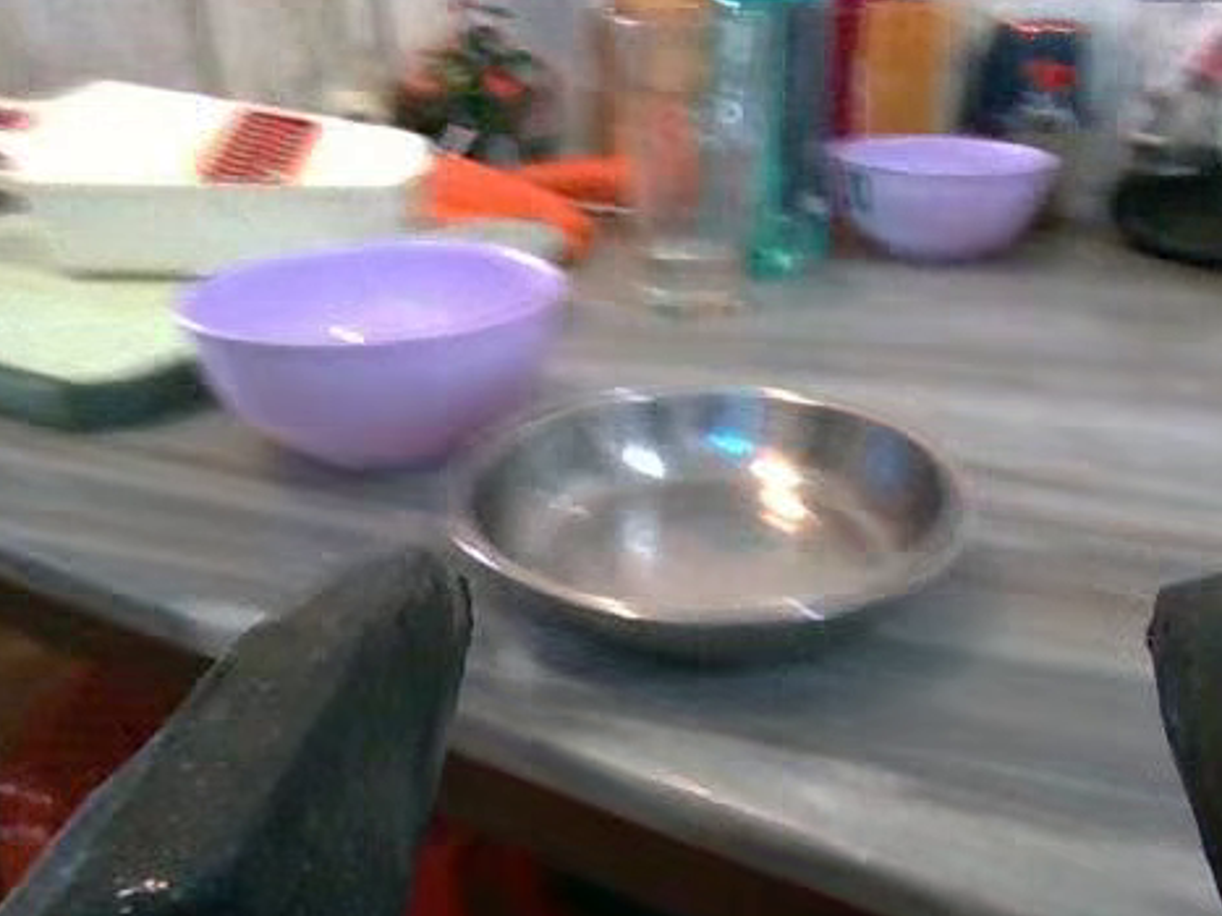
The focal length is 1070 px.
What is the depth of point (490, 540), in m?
0.318
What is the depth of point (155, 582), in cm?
33.8
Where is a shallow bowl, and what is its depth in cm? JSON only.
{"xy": [707, 509], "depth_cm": 36.6}
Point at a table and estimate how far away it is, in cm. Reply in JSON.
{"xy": [1061, 632], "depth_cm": 30.9}
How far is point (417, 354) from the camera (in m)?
0.353
